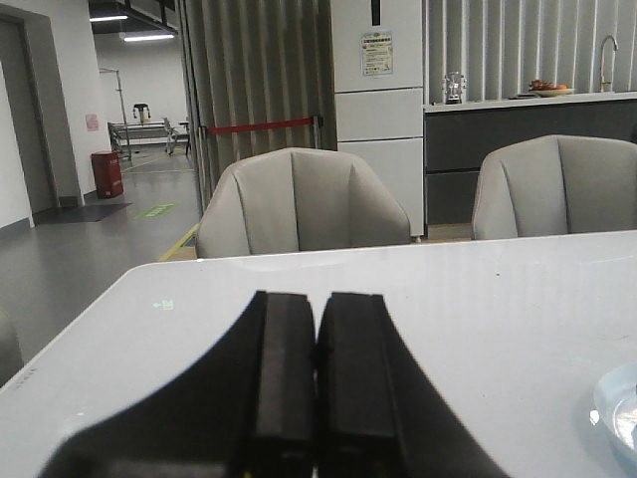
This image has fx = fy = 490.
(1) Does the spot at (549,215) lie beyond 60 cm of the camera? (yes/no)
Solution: Yes
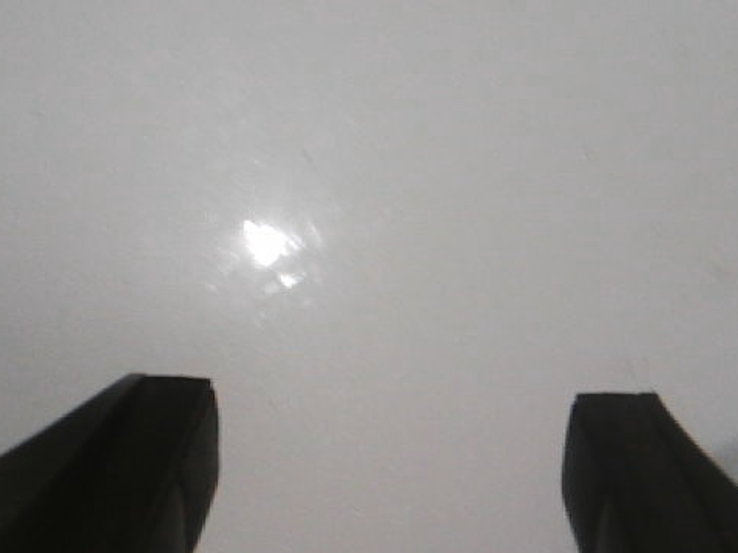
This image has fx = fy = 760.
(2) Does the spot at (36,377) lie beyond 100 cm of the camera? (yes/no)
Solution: No
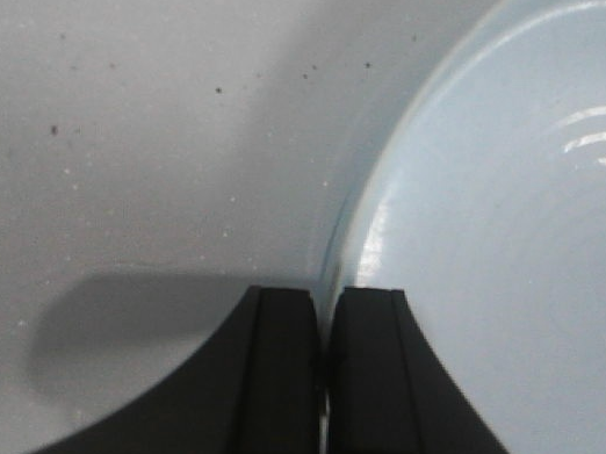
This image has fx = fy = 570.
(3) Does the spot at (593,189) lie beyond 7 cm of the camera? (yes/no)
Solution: Yes
